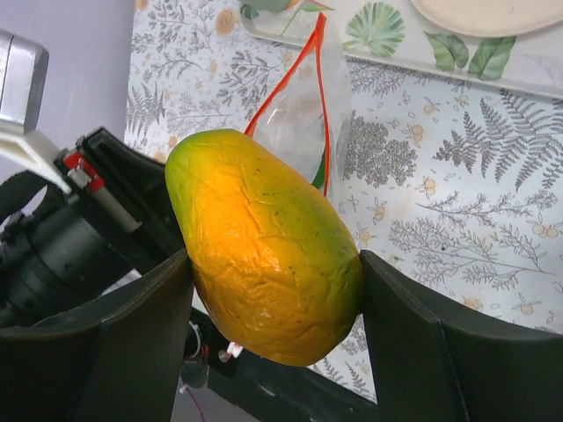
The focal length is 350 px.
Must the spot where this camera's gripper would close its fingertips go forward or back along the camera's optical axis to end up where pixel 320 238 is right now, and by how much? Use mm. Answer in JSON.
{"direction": "back", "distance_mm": 28}

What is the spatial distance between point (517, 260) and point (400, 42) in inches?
9.98

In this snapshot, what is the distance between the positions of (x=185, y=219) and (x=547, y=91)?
342 mm

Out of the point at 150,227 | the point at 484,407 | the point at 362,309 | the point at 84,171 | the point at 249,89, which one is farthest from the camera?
the point at 249,89

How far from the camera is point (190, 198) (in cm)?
13.0

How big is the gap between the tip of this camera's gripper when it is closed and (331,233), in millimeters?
33

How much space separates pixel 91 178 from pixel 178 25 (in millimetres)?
512

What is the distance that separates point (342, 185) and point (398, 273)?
1.045 feet

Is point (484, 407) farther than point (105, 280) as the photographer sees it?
No

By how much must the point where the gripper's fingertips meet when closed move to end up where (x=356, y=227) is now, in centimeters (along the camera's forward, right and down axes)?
(26.8, 9.2, -0.4)

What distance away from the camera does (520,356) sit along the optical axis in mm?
49

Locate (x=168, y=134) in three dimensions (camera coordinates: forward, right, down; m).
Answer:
(0.605, -0.199, -0.140)

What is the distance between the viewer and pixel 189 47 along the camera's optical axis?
564mm

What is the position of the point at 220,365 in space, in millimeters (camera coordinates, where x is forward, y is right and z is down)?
(563, -101, 246)

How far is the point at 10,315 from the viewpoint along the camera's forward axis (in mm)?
177

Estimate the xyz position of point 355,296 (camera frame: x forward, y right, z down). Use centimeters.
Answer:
(12.3, 2.6, 2.9)

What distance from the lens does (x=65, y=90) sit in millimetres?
617

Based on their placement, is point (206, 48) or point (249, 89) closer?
point (249, 89)

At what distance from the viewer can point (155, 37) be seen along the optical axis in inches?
24.12

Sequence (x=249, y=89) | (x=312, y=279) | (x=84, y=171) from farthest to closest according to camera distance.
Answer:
(x=249, y=89) → (x=84, y=171) → (x=312, y=279)

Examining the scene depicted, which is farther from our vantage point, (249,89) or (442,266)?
(249,89)

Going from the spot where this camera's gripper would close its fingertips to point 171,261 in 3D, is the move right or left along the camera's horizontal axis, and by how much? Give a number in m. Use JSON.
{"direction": "left", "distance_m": 0.039}

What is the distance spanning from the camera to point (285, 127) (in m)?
0.23

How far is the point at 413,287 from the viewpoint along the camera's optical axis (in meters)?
0.10

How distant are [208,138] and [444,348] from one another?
11.1cm

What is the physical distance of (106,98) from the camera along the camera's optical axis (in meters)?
0.68

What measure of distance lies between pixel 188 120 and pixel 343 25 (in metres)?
0.29
